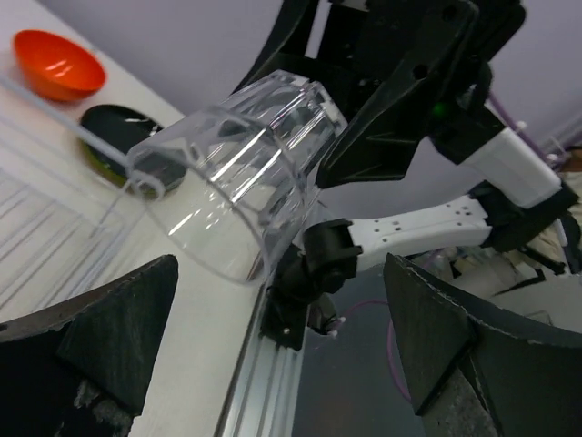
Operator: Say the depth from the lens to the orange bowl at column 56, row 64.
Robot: roughly 51.3 cm
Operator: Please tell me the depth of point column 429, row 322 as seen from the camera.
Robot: roughly 10.0 cm
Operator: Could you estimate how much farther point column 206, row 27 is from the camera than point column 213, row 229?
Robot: roughly 46.0 cm
